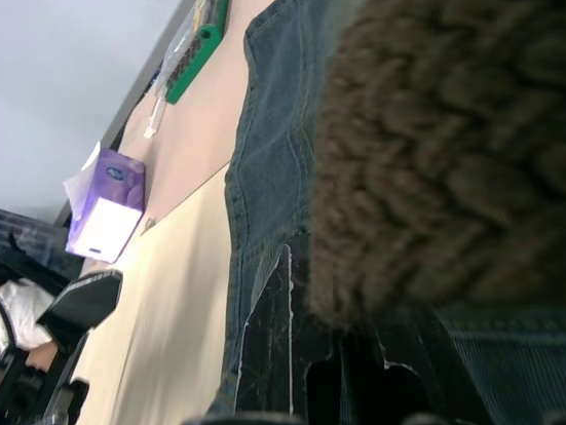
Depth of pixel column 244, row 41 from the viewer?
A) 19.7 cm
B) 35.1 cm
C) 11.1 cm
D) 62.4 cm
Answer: B
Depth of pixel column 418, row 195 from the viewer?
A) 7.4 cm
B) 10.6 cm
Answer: A
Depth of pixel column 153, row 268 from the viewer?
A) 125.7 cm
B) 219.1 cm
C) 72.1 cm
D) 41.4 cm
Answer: D
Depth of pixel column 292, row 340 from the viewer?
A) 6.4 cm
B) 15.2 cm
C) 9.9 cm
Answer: A
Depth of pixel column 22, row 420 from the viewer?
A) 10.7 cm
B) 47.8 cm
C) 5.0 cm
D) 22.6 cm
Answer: D
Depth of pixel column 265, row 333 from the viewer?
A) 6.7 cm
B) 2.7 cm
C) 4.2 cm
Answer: A
